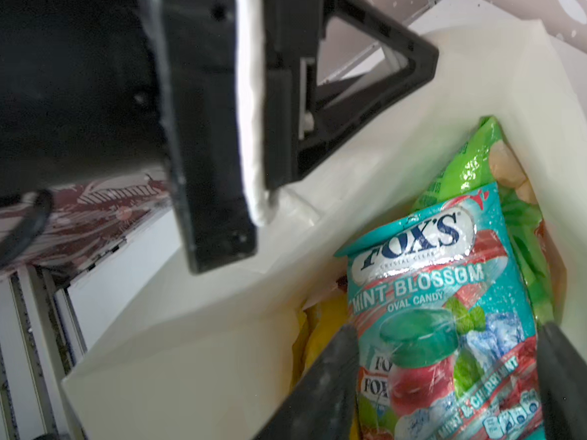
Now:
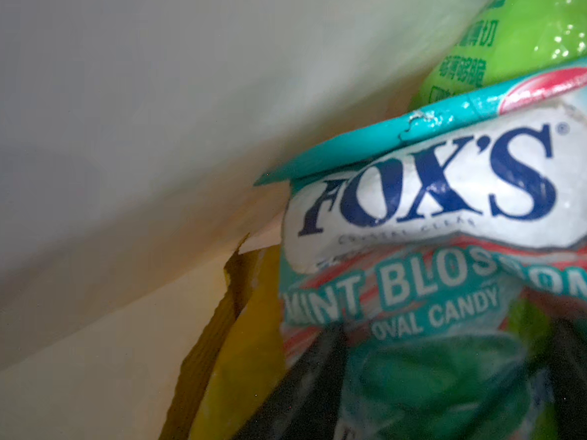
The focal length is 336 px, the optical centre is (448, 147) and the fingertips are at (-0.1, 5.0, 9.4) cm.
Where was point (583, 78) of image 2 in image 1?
[465, 197]
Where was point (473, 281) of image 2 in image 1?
[432, 288]
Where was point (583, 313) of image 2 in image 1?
[475, 290]
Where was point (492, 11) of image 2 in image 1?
[438, 179]
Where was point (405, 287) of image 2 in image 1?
[405, 289]
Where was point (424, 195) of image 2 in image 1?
[415, 243]
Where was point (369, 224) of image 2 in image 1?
[394, 257]
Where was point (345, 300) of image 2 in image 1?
[378, 295]
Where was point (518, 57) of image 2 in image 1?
[448, 193]
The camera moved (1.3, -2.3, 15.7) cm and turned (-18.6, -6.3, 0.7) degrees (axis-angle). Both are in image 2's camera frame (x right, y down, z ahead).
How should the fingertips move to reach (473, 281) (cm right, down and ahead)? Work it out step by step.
In image 1: (432, 288)
Lens distortion: small, but non-square pixels can throw off triangulation
Estimated depth ~ 7.9 cm
Right of the camera ~ 0.6 cm
Down from the camera ~ 3.0 cm
From the fingertips = (right, down, depth) - fingertips = (0.6, 3.0, 7.9) - (-0.1, 5.0, 9.4) = (0.7, -2.0, -1.5) cm
Between the fingers? no
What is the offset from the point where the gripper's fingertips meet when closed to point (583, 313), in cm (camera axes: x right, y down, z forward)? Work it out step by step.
In image 1: (475, 290)
Lens distortion: small, but non-square pixels can throw off triangulation
Estimated depth ~ 7.6 cm
Right of the camera ~ 3.0 cm
Down from the camera ~ 3.5 cm
From the fingertips = (right, down, depth) - fingertips = (3.0, 3.5, 7.6) - (-0.1, 5.0, 9.4) = (3.1, -1.5, -1.8) cm
Between the fingers? no
